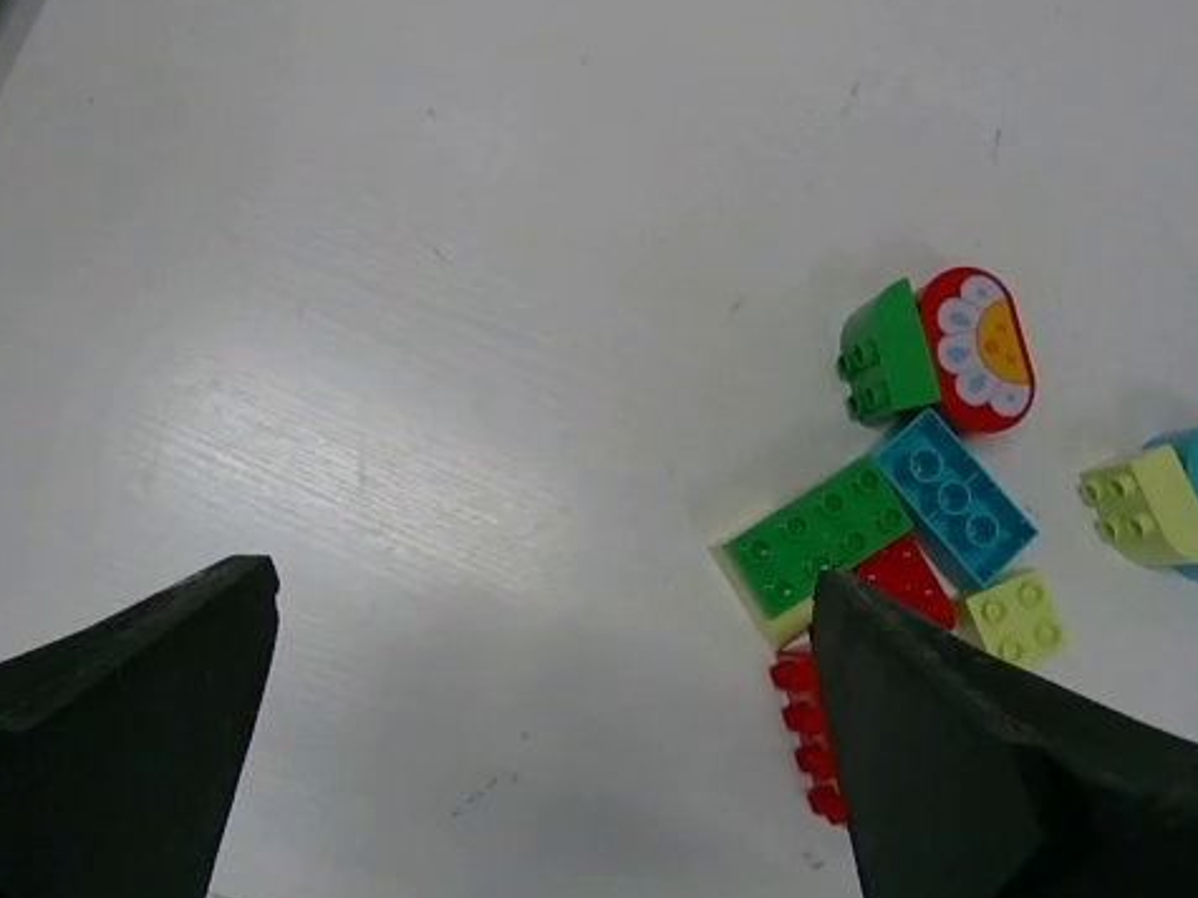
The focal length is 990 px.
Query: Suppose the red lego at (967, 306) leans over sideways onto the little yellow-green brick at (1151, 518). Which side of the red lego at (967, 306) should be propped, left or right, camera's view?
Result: right
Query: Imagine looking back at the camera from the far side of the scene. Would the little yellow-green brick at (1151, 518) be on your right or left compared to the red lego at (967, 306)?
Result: left
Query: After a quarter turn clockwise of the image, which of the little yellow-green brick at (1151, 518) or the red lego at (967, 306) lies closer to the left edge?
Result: the little yellow-green brick
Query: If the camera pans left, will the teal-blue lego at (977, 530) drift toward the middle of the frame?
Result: no
